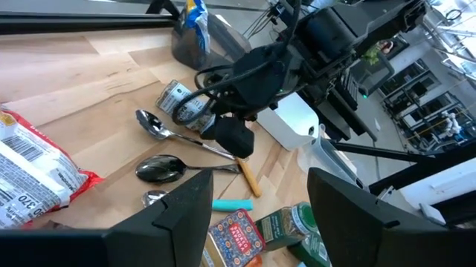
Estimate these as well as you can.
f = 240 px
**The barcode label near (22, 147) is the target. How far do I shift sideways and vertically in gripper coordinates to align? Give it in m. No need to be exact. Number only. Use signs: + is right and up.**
[-0.21, -0.03]

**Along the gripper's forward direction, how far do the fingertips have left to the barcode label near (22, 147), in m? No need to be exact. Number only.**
0.11

